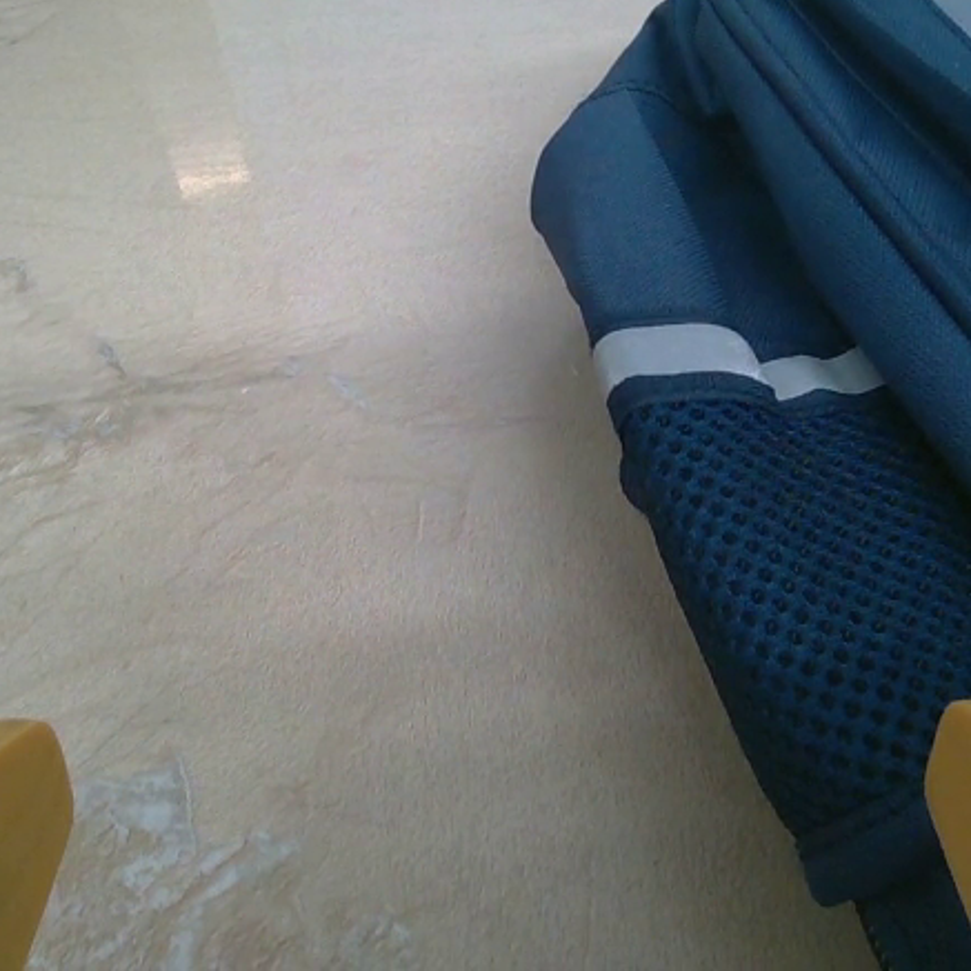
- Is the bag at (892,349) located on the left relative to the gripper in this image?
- No.
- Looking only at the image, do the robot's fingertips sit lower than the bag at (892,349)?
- Yes.
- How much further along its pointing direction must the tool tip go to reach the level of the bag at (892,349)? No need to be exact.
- 0.06 metres or so.
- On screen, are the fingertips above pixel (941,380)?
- No.
